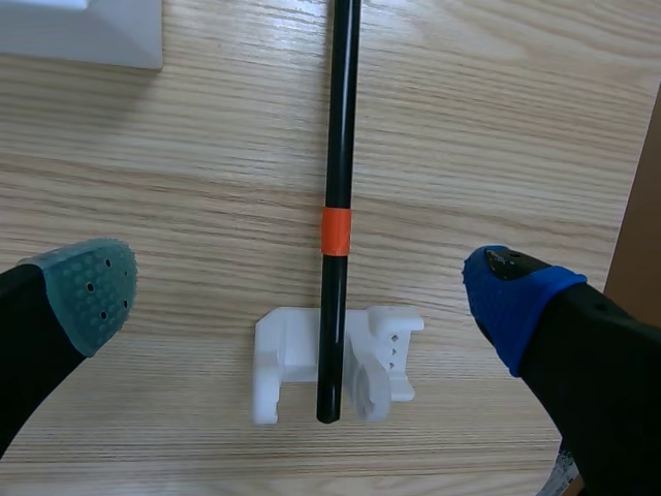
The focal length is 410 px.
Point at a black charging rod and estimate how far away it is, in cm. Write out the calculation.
Position in the image: (338, 155)
Edge pixels: (324, 210), (349, 212)
Size in pixels = sqrt((349 - 324)**2 + (212 - 210)**2) = 25 px
True size ~ 1.1 cm
Depth = focal length * true size / size in pixels = 410 * 1.1 / 25 = 18.0 cm
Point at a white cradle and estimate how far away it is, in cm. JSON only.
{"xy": [284, 362], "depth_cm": 19.1}
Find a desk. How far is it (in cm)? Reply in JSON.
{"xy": [154, 155], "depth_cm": 18.5}
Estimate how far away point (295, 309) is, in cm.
21.1
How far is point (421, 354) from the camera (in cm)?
23.6
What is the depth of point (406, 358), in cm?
22.9
